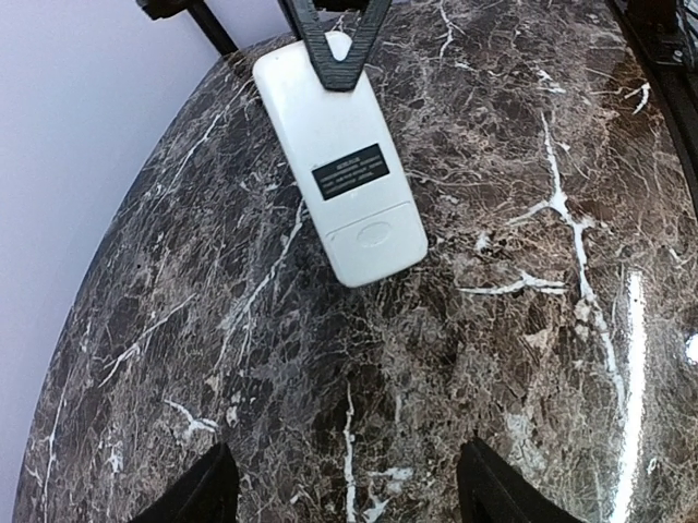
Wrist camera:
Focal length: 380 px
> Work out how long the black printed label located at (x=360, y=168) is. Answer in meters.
roughly 0.04 meters
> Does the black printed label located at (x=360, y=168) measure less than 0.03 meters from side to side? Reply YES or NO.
YES
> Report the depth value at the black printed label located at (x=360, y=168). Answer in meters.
roughly 0.18 meters
